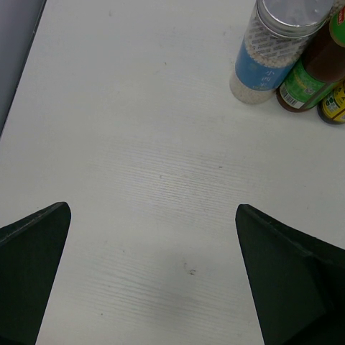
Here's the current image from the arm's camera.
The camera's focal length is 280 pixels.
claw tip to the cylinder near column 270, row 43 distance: 0.184 m
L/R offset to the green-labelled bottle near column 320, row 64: Right: 0.151 m
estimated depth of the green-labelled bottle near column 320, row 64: 0.256 m
